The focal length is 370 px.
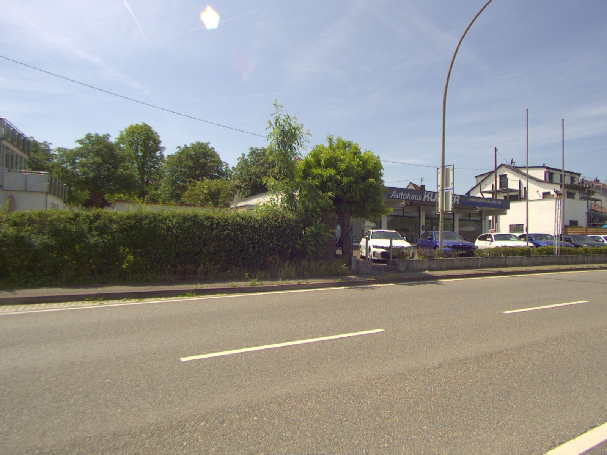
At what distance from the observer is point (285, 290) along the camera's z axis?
9035 millimetres

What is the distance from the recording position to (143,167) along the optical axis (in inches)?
2258

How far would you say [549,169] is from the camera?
143 feet

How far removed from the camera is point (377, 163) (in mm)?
12383

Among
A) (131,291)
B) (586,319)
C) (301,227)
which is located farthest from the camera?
(301,227)

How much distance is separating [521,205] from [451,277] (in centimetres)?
3359

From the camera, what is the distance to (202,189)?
28.3 meters

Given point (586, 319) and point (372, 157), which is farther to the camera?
point (372, 157)

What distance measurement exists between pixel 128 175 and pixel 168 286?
3491 cm

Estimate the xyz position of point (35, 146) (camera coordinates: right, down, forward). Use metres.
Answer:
(-33.37, -9.66, 47.89)

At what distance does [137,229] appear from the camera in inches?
377

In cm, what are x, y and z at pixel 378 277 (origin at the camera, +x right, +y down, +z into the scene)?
(220, 142, 1090)

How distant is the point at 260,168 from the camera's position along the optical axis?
45349 mm

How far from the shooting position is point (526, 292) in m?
8.94

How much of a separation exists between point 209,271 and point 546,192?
3930cm

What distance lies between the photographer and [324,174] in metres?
11.8

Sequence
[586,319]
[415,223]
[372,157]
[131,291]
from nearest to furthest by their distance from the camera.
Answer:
1. [586,319]
2. [131,291]
3. [372,157]
4. [415,223]

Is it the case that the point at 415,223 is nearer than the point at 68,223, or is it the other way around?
the point at 68,223

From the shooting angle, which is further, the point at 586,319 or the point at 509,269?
the point at 509,269

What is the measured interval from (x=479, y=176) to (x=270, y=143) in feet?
152

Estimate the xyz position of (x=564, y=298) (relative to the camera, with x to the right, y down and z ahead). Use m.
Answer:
(5.83, 1.53, 8.13)

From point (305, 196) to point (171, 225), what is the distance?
13.2ft

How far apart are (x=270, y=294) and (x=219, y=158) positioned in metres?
37.6
